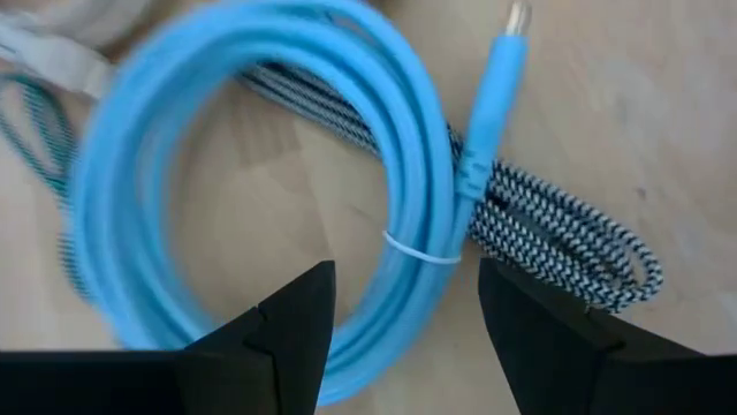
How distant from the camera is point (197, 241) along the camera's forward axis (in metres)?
0.156

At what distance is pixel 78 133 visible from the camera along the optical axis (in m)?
0.172

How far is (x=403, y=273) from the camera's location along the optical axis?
0.110 meters

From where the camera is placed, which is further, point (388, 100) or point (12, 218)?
point (12, 218)

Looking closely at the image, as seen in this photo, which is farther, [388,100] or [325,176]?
[325,176]

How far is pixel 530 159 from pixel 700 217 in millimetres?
51

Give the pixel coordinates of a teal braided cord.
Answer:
[42, 171]

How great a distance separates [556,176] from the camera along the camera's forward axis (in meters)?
0.121

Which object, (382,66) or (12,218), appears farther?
(12,218)

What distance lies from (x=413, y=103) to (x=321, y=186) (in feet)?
0.162

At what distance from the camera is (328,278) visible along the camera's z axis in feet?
0.306

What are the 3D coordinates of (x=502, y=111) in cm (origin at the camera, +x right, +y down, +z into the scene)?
(3.7, -2.7, 10.4)

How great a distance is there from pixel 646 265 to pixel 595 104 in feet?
0.170

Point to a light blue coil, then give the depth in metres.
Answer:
[265,173], 0.148 metres

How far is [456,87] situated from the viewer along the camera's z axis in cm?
13.0

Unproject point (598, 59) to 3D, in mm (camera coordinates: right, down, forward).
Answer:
(73, -48, 118)

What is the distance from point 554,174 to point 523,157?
1.1 centimetres

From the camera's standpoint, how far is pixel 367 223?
137 millimetres

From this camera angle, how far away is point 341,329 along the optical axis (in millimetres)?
118
